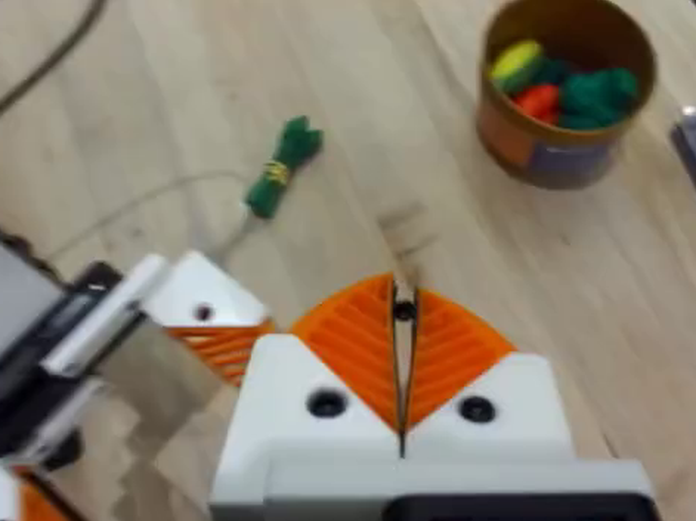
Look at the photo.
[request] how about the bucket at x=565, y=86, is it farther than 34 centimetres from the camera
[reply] Yes.
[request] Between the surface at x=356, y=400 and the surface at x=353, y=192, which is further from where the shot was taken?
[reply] The surface at x=353, y=192.
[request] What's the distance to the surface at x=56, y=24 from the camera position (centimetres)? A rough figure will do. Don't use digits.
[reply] Fifty-seven centimetres.
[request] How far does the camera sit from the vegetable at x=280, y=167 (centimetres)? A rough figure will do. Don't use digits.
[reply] Forty-eight centimetres.
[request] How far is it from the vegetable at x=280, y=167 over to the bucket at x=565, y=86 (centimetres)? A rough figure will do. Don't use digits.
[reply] Twenty-five centimetres.
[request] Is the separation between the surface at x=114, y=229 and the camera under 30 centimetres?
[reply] No.
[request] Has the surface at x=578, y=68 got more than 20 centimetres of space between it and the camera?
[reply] Yes.
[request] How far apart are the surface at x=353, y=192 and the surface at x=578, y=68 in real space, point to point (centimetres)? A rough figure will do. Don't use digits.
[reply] Twenty-four centimetres.
